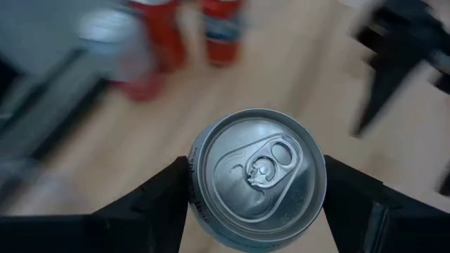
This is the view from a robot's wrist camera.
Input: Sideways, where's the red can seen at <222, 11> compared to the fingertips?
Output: left: 16 millimeters
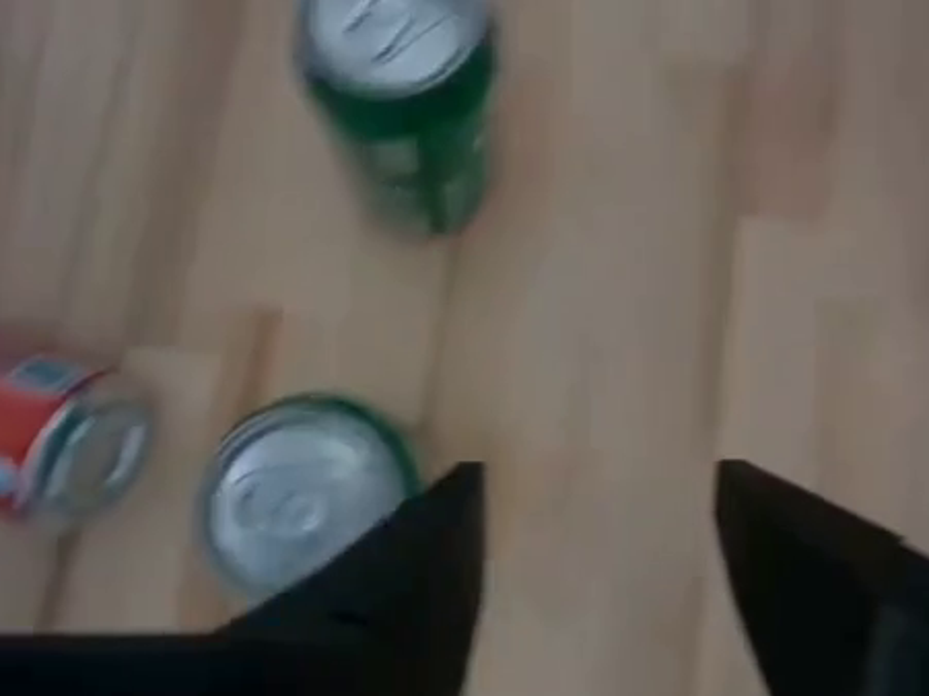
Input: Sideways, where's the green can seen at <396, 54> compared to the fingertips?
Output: left: 50 millimeters
